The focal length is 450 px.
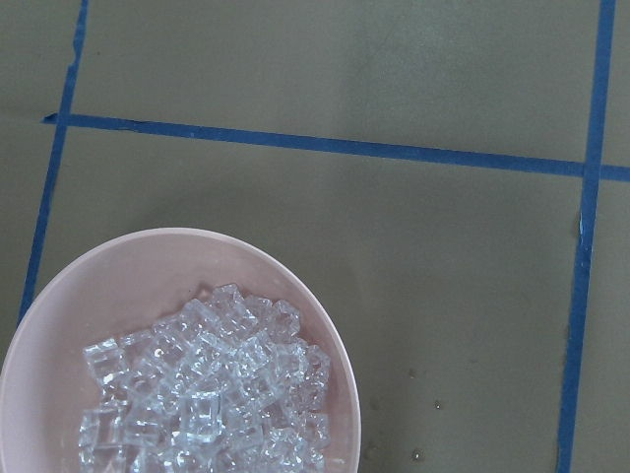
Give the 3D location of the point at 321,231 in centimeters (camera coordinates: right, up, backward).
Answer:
(0.4, 0.3, -33.3)

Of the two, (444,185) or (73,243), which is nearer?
(444,185)

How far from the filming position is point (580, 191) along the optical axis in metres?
0.311

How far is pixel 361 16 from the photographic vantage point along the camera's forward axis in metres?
0.346

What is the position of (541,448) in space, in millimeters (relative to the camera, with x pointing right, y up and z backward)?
(148, -141, -299)

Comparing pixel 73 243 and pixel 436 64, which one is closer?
pixel 436 64

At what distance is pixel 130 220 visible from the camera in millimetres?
355

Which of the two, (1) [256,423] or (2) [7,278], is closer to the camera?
(1) [256,423]

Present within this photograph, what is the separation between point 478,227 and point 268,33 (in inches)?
8.56

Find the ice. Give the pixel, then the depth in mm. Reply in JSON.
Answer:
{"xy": [212, 394], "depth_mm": 277}

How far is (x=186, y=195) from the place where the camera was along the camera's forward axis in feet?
1.150

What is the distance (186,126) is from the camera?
35.6 centimetres

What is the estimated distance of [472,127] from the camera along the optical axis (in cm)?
32.5

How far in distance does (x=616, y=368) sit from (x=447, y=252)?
13.1cm

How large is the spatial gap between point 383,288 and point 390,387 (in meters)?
0.068

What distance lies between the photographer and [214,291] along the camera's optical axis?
1.037ft

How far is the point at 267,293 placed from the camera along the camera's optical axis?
307mm

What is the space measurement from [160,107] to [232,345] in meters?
0.199
